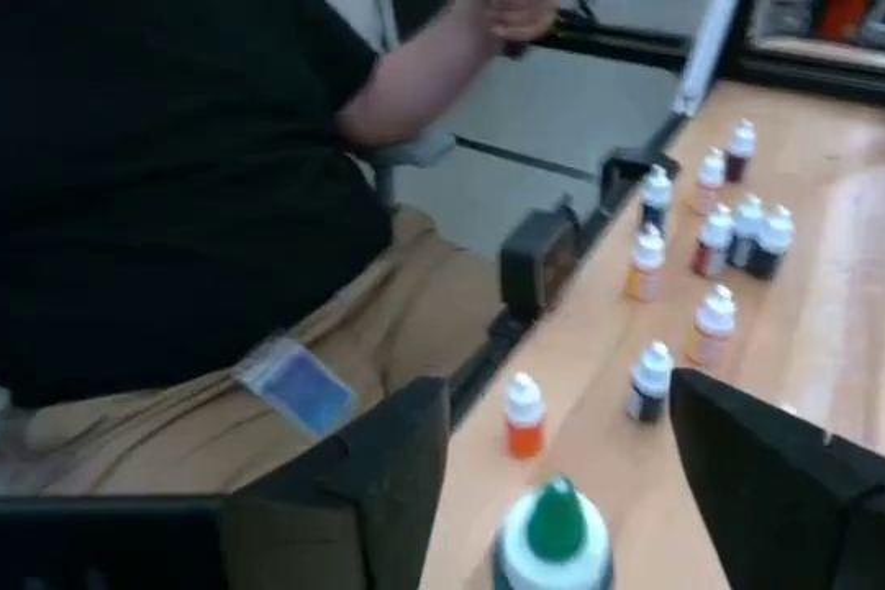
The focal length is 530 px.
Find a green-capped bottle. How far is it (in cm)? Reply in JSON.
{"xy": [553, 556], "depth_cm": 12.8}
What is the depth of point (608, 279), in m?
0.351
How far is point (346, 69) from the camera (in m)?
0.707
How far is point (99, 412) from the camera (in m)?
0.491
